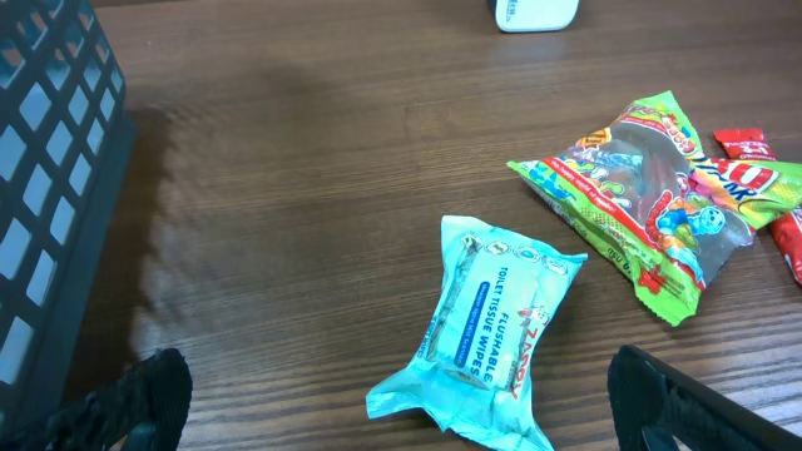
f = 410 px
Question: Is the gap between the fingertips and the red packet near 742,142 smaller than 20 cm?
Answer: No

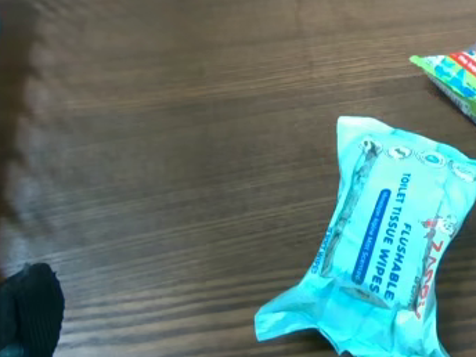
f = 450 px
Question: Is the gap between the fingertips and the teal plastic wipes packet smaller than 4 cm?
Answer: No

